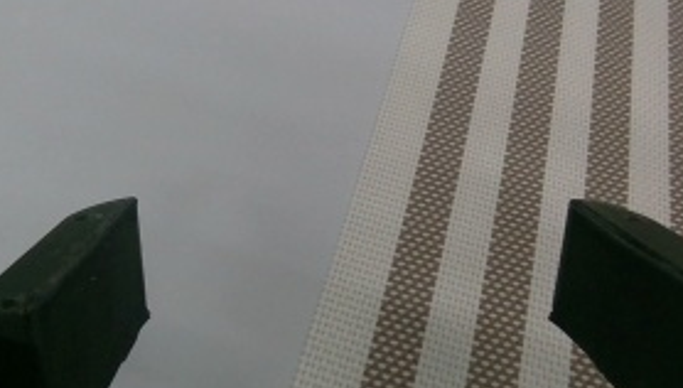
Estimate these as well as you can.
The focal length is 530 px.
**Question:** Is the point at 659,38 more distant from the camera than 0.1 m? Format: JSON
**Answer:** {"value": true}

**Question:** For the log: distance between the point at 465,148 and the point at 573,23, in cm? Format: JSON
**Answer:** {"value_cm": 6.6}

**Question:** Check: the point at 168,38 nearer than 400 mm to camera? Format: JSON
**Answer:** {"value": true}

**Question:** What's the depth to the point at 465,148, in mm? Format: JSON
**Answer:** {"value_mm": 152}

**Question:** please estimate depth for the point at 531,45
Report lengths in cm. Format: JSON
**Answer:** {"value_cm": 17.3}

